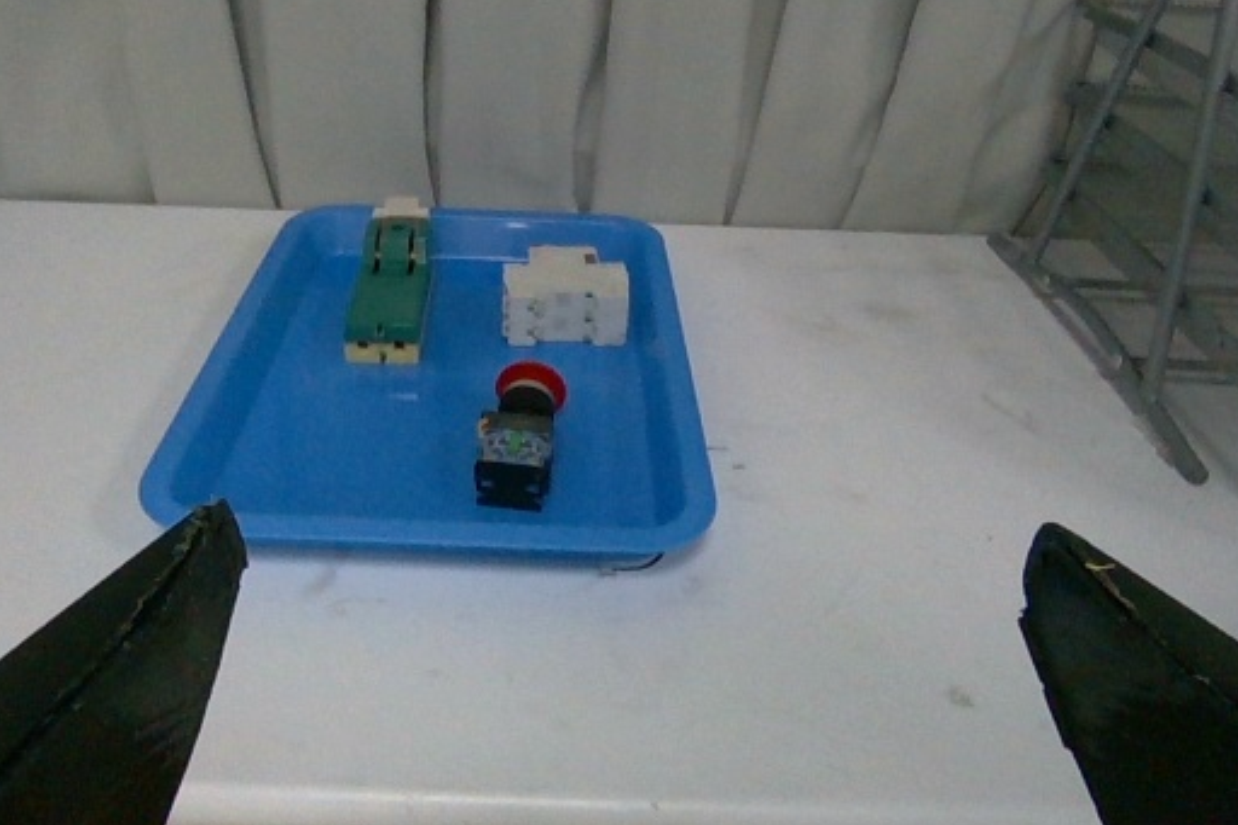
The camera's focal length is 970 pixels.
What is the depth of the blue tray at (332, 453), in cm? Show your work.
Actual size ≈ 25.9 cm
Edge pixels: (205, 369), (693, 394)
Apparent size = √((693 - 205)² + (394 - 369)²) = 489 px
Distance from the camera = focal length · actual size / apparent size = 970 · 25.9 / 489 = 51.4 cm
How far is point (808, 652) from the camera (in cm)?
40.4
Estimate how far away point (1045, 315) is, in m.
0.64
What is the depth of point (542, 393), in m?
0.50
